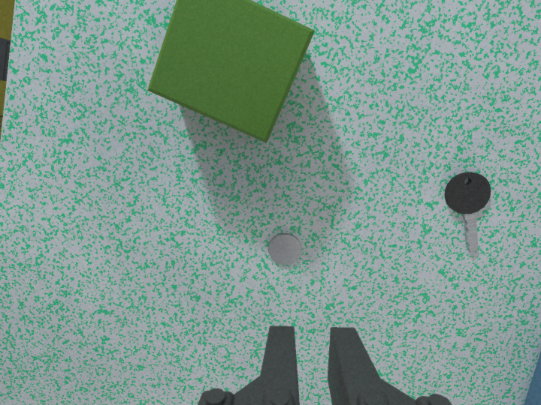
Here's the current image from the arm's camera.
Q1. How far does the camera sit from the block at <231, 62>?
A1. 0.140m

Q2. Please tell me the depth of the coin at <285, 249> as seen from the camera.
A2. 0.202m

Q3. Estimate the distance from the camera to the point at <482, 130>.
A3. 0.184m

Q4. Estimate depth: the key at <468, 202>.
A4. 0.190m

